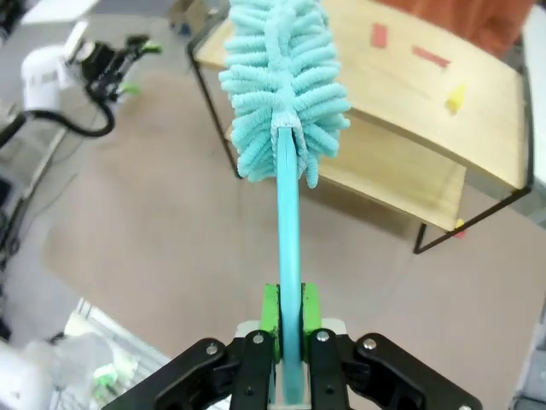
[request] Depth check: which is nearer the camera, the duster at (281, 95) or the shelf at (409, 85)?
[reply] the duster
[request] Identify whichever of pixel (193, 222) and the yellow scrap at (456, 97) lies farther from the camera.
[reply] pixel (193, 222)
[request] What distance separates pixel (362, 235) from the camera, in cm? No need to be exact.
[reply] around 59 cm
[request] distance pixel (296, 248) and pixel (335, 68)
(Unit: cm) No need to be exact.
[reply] around 8 cm
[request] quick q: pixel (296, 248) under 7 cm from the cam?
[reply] no
